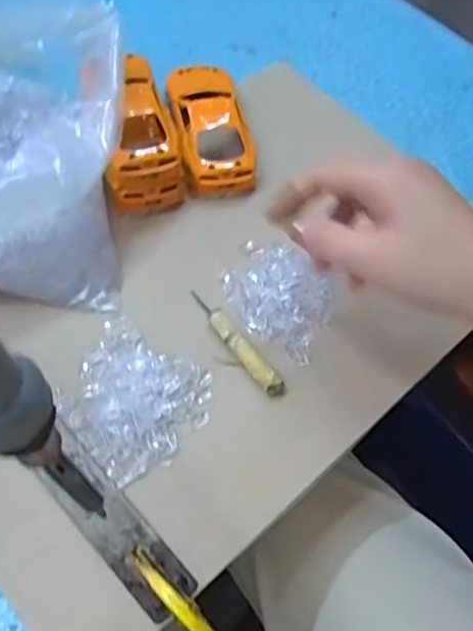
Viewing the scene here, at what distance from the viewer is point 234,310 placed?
1.323 ft

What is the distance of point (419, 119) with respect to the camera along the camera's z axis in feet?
1.680

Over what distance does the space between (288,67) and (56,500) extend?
1.320 ft

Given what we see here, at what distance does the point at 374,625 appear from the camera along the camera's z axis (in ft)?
1.332

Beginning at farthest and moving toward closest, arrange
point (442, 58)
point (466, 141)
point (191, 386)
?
point (442, 58), point (466, 141), point (191, 386)

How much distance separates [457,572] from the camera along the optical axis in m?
0.433

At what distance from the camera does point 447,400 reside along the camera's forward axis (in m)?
0.758

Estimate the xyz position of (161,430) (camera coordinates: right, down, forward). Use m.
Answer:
(-0.044, 0.068, 0.353)

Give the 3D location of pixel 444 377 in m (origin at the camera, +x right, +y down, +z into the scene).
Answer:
(0.259, 0.078, 0.755)

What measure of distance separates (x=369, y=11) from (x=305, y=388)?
397 mm

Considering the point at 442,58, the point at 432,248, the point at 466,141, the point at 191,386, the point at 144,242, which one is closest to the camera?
the point at 432,248

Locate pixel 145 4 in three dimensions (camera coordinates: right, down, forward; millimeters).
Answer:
(-84, -286, 563)

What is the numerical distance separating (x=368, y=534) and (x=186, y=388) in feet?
0.561

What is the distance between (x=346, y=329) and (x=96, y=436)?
0.567 ft

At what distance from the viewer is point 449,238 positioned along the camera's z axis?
29.5cm

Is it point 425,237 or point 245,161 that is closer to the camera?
point 425,237

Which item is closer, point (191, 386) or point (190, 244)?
point (191, 386)

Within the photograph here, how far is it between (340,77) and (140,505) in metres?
0.393

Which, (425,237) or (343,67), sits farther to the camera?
(343,67)

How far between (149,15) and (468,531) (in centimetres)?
76.1

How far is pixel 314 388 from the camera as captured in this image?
1.237ft

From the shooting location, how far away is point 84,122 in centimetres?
38.9

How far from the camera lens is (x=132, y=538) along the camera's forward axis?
0.322 m
